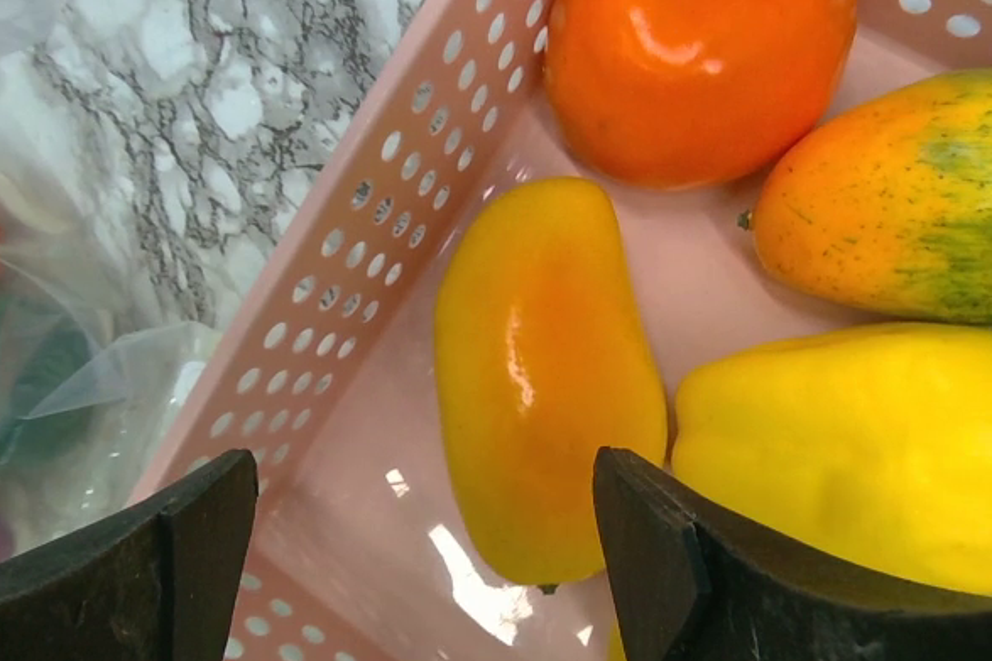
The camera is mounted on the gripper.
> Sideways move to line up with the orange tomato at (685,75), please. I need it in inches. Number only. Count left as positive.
-3
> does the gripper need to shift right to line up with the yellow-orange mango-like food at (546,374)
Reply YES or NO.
YES
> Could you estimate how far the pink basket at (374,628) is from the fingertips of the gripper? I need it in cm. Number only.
13
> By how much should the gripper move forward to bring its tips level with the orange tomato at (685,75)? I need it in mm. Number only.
88
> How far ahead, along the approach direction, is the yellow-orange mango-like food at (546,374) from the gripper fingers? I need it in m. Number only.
0.03
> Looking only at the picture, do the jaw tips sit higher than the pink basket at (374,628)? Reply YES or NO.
YES
